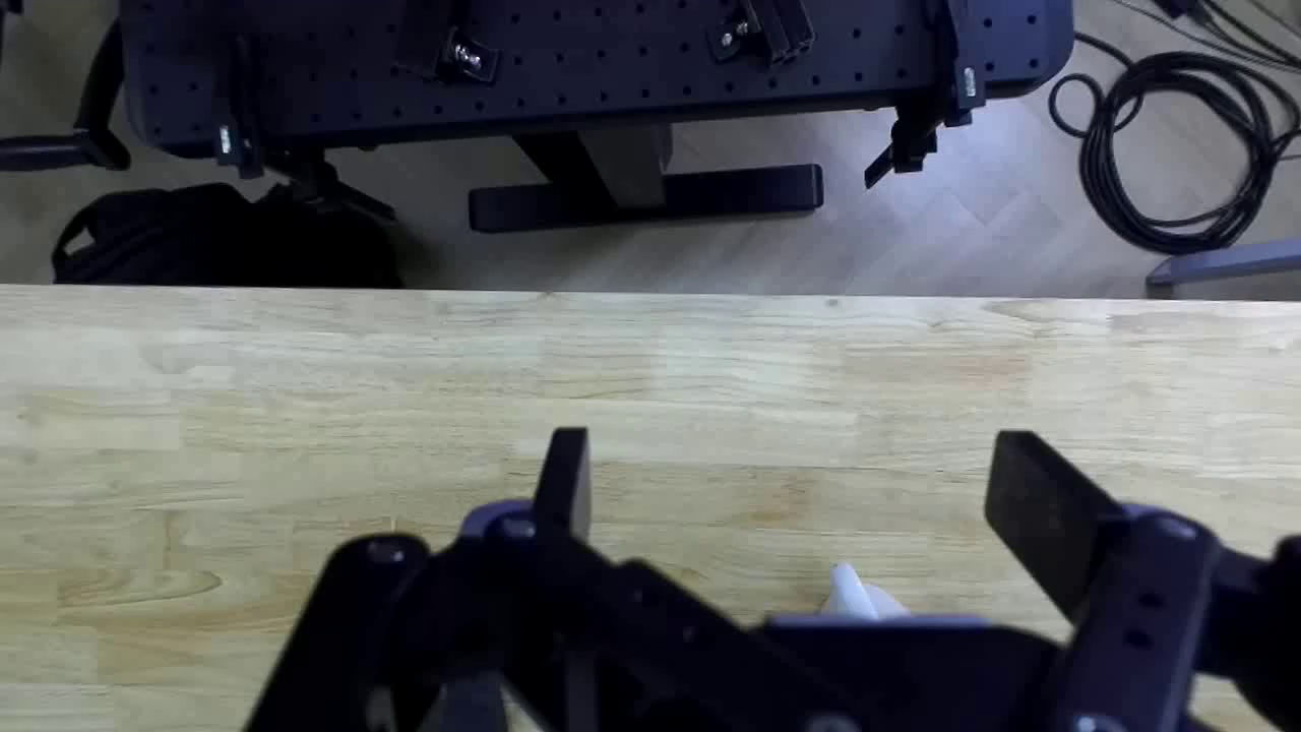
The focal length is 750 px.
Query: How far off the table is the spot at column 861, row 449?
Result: 0.0 cm
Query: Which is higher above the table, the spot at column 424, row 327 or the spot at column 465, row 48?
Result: the spot at column 465, row 48
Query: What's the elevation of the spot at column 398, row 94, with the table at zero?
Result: 7.4 cm
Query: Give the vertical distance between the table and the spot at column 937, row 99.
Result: 6.8 cm
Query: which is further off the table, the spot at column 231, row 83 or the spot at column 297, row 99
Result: the spot at column 231, row 83
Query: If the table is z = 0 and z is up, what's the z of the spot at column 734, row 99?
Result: 7.0 cm
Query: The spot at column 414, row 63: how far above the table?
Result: 8.6 cm
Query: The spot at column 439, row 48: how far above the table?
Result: 8.8 cm
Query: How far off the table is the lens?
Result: 60.7 cm
